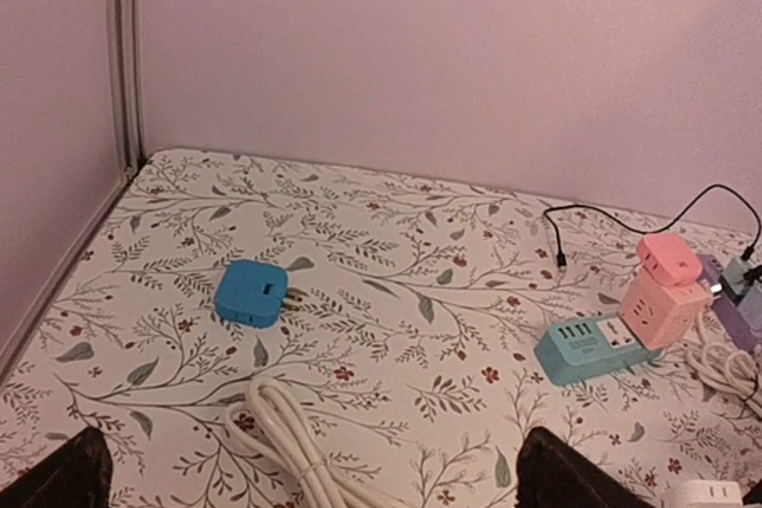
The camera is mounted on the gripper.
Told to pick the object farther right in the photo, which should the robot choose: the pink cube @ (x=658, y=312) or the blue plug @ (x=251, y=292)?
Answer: the pink cube
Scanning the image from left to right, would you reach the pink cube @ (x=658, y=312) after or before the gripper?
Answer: after
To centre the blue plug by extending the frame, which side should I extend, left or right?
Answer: left
